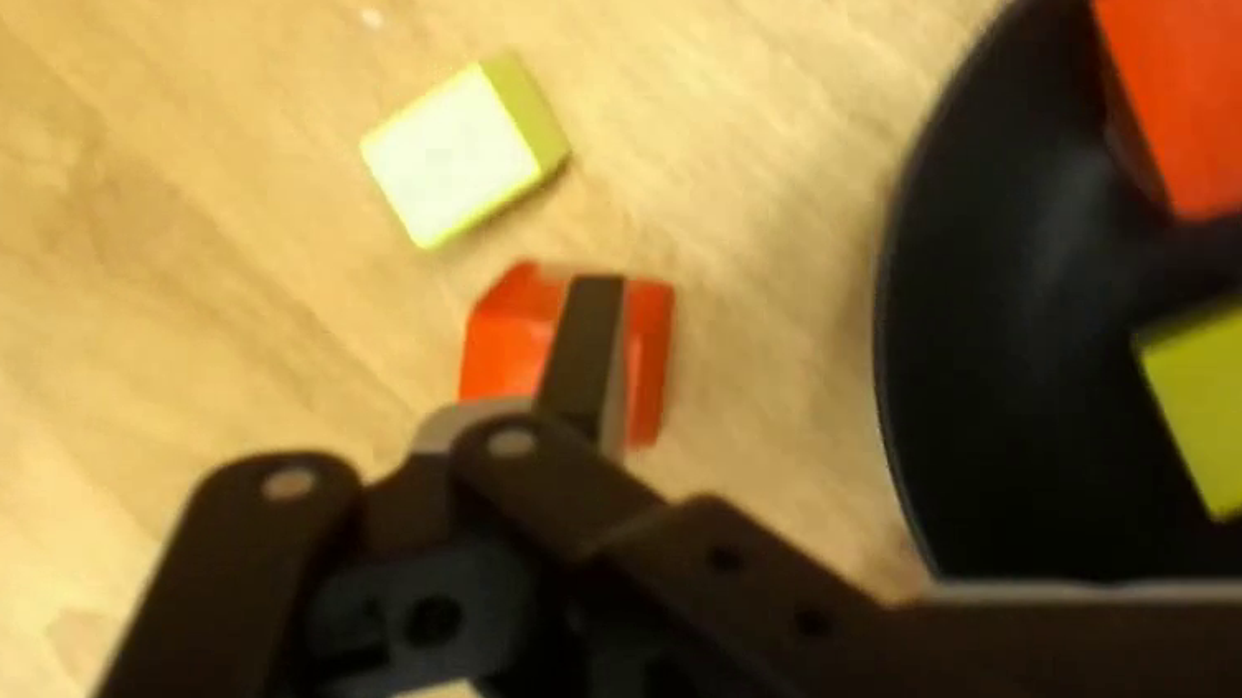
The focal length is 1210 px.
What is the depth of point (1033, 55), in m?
0.237
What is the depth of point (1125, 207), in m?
0.267
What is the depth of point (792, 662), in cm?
8.0
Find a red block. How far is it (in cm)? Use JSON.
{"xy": [512, 340], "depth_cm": 26.1}
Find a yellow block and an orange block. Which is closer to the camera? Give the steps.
Yellow block: pixel (469, 152), depth ≈ 26.4 cm
Orange block: pixel (1239, 58), depth ≈ 22.5 cm
Depths: 22.5 < 26.4
Closer to the camera: orange block
